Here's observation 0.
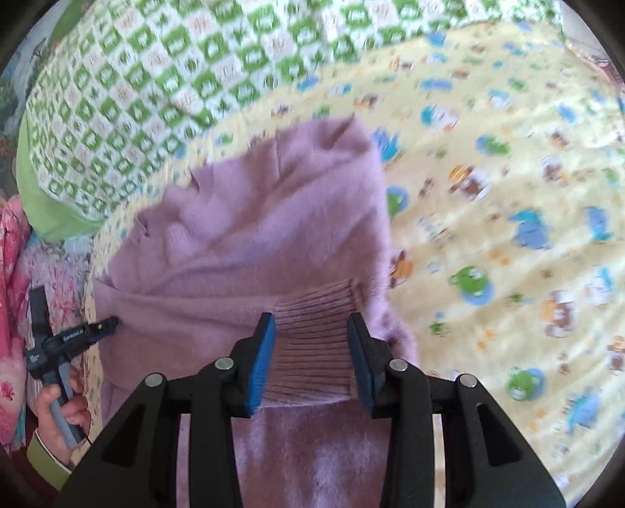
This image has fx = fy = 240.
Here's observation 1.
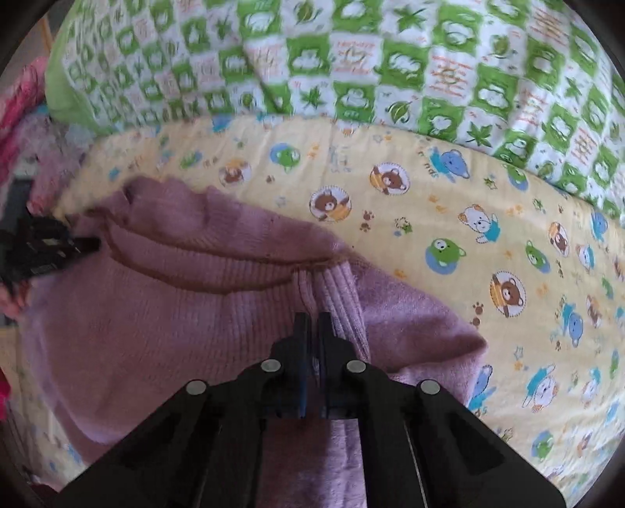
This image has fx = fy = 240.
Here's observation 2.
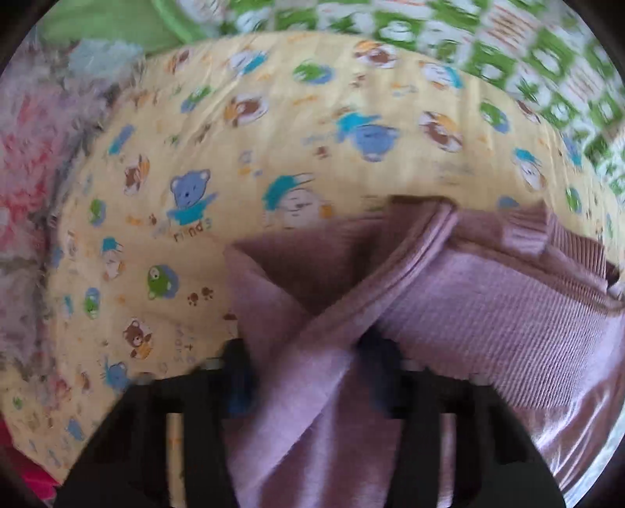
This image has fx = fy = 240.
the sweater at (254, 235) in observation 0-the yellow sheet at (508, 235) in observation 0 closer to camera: The yellow sheet.
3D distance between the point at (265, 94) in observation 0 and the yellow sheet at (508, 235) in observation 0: 33.9 cm.
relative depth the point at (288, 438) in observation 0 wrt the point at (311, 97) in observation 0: -11.6 cm.
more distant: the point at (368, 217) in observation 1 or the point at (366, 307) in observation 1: The point at (368, 217) in observation 1.
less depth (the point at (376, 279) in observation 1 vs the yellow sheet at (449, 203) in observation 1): The point at (376, 279) in observation 1.
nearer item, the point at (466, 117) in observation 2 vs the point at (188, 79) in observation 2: The point at (466, 117) in observation 2.
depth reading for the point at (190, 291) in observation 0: 21.7 cm.
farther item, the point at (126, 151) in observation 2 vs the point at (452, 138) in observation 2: The point at (126, 151) in observation 2.
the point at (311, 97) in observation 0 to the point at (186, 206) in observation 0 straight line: 20.2 cm.
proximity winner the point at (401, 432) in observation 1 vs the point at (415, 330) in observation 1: The point at (401, 432) in observation 1.
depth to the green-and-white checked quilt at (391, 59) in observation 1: 13.3 cm.
